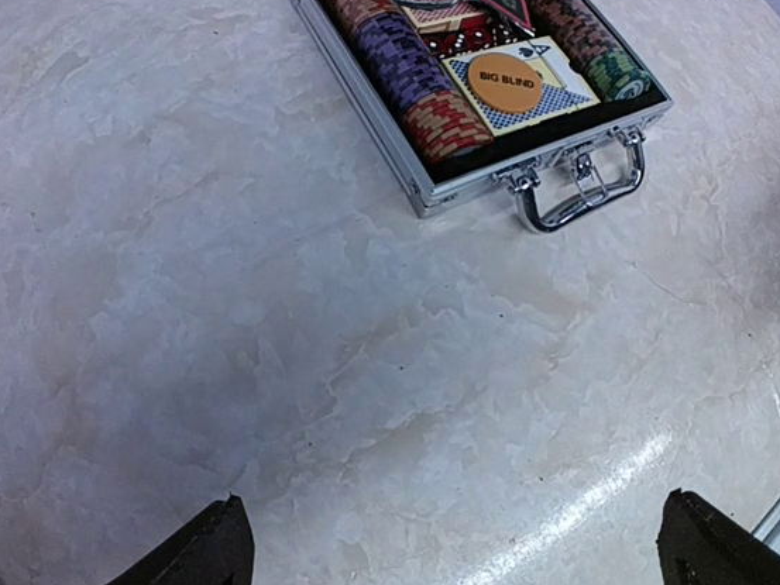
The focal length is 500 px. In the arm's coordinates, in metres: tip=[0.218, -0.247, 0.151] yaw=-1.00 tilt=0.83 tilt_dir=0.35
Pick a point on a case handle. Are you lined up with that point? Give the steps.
Case handle: pixel (522, 178)
Spot straight below the gripper: (383, 489)
Error right in the image: about 0.070 m
Error up in the image: about 0.163 m
Image right, in the arm's axes = (cos(yaw), sin(yaw)) = (cos(-1.00), sin(-1.00)) = (0.540, -0.841)
Image up, in the arm's axes = (-sin(yaw), cos(yaw)) = (0.841, 0.540)
Move = error right * image right + error up * image up = 0.070 * (0.540, -0.841) + 0.163 * (0.841, 0.540) = (0.175, 0.029) m
Goal = tip + move = (0.218, -0.247) + (0.175, 0.029) = (0.393, -0.218) m
Length of the move = sqrt(0.175^2 + 0.029^2) = 0.177 m
Lined up (within 0.02 m)? 0.177 >= 0.02, so no
